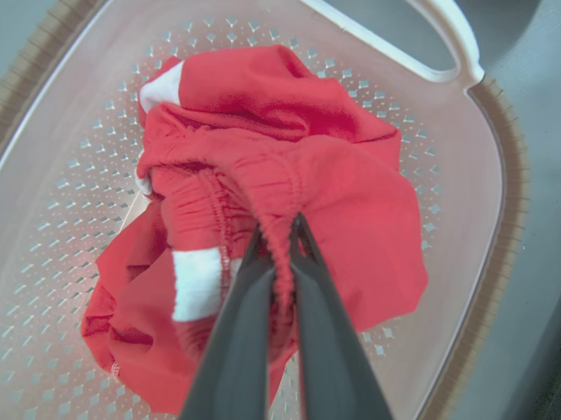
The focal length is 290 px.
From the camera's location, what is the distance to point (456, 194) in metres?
0.164

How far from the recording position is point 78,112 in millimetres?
157

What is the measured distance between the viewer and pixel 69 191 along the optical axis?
183mm

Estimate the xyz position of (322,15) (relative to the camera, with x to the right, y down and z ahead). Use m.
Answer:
(0.022, -0.102, 0.145)

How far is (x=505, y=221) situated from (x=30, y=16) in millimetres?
414

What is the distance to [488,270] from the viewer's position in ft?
0.458

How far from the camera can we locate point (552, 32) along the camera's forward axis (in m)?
0.310

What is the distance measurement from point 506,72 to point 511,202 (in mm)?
274

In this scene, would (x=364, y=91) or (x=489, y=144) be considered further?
(x=364, y=91)

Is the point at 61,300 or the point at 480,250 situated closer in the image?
the point at 480,250

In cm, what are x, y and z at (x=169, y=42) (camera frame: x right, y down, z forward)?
(-6.6, -10.1, 17.0)

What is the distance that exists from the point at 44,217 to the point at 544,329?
512mm

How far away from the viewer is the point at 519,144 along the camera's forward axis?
0.429 feet

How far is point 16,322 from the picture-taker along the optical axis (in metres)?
0.179

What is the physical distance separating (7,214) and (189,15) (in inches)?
5.69

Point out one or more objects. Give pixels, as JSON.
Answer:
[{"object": "clothing", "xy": [336, 193]}]

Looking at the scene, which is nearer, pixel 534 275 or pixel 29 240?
pixel 29 240

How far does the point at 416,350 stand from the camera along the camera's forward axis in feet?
0.521
